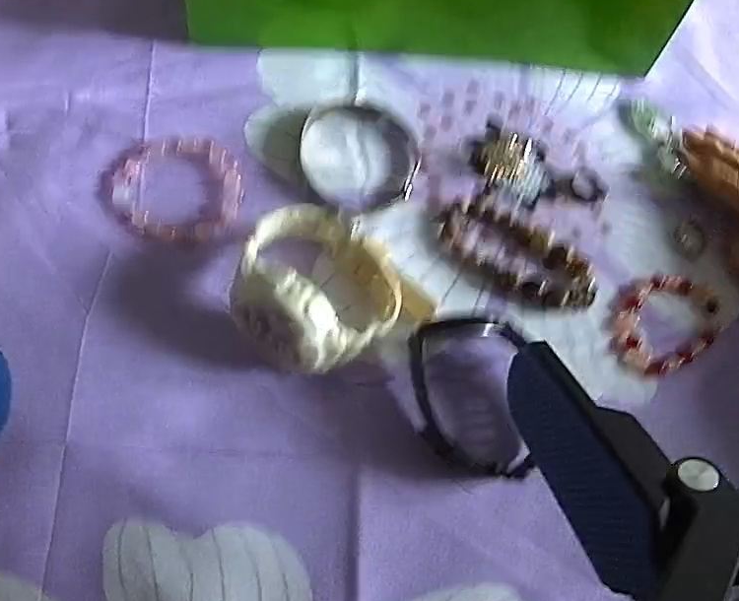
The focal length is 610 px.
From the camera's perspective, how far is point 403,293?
24.3cm

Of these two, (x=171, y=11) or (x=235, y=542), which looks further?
(x=171, y=11)

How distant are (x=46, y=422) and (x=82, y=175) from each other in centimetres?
11.5

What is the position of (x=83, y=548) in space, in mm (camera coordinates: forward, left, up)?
(199, 101, -100)

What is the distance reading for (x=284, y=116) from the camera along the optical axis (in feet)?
0.926

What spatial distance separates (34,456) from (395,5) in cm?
26.1

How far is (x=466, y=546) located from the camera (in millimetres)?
226

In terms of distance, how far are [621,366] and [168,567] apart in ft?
0.686

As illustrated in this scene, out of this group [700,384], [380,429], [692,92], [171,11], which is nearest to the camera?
[380,429]

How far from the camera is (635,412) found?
0.853 ft

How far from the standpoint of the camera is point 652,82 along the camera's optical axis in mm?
341

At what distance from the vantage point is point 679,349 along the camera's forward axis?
0.902 ft

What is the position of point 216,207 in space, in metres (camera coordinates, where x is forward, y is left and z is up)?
(0.259, 0.067, 0.041)

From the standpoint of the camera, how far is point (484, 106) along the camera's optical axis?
30.7 cm

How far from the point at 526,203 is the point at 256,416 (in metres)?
0.162

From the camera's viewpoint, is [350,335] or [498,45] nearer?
[350,335]

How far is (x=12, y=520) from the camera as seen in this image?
196mm

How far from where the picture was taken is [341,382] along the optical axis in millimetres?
242

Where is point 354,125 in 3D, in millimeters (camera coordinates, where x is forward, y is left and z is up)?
(288, 7, 85)

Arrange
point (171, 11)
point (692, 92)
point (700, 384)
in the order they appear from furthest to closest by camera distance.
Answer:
point (692, 92) → point (171, 11) → point (700, 384)

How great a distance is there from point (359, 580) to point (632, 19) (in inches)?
11.85

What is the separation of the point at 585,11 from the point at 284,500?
0.895 feet

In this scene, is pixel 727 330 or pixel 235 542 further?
pixel 727 330
